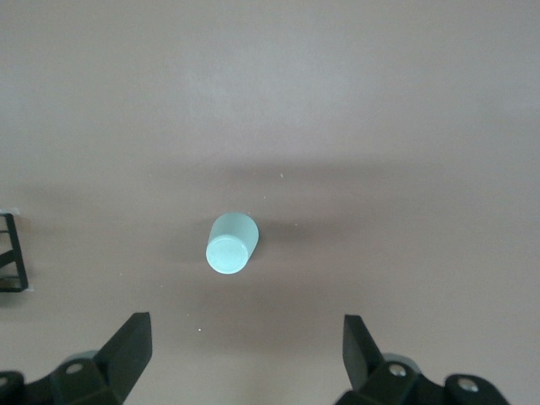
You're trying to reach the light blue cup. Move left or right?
left

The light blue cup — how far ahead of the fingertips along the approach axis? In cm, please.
26.4

